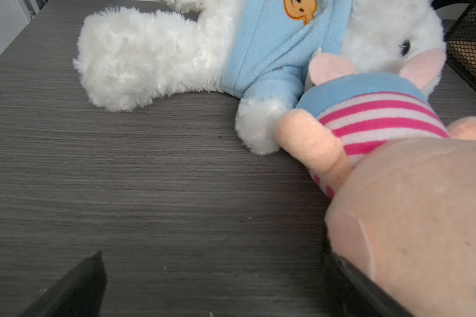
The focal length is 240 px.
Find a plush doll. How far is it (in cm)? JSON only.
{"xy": [277, 11], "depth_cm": 17.4}
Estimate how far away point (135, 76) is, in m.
0.165
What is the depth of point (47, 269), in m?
0.143
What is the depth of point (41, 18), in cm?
32.9
